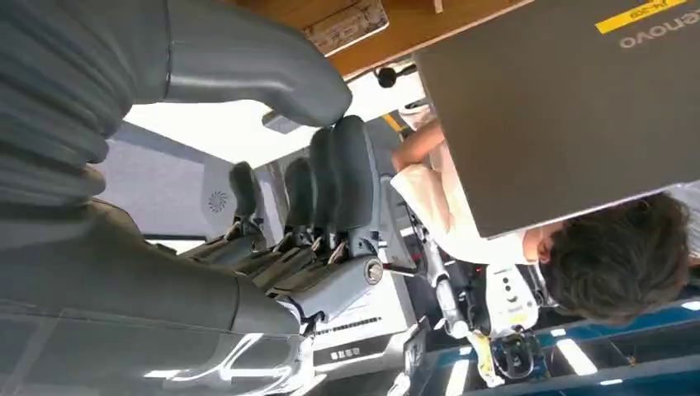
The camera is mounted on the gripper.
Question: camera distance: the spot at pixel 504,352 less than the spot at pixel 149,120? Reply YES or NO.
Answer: NO.

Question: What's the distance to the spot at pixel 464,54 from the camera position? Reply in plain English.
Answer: It's about 0.322 m away.

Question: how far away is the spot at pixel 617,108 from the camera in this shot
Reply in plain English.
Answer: Somewhere near 0.260 m.

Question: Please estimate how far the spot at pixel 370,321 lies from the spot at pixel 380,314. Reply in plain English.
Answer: That's roughly 0.242 m.

